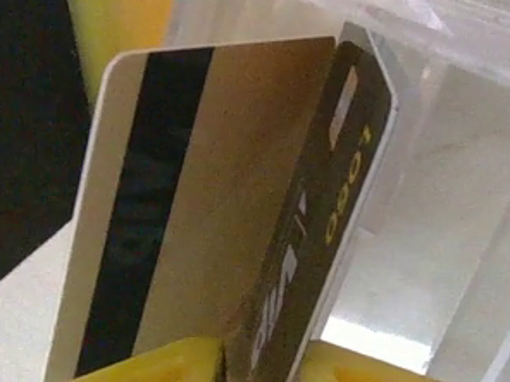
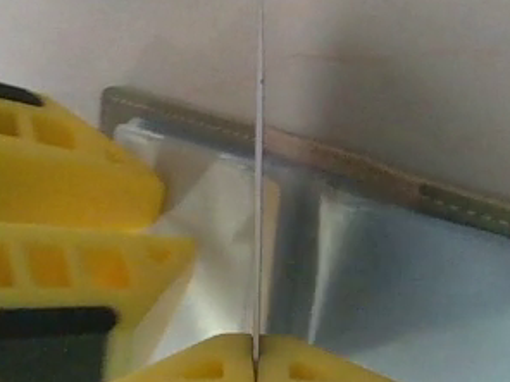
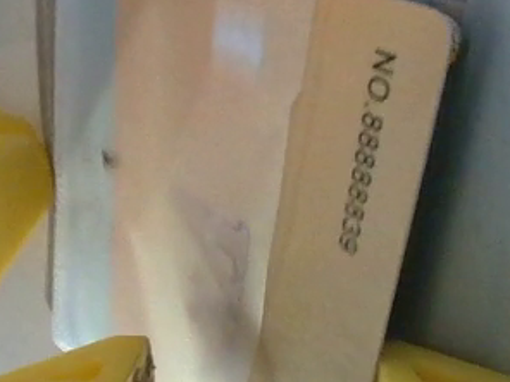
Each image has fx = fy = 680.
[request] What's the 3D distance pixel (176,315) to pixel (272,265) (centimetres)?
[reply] Roughly 2.9 cm.
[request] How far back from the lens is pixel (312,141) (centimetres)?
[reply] It's about 8.7 cm away.
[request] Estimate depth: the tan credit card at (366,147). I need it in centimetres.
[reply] Somewhere near 8.1 cm.
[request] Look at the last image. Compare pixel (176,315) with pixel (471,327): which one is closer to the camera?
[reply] Pixel (471,327) is closest.
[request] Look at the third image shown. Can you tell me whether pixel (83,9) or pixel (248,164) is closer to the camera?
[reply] It's pixel (248,164).
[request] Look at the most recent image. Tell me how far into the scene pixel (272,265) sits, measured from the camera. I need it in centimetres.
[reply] Close to 9.7 cm.
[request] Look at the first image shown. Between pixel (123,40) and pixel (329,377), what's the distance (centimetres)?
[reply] Somewhere around 5.0 cm.
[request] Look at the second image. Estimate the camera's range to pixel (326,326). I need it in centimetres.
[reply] Maybe 15.2 cm.
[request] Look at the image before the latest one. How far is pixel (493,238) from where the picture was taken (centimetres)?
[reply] Somewhere near 12.1 cm.
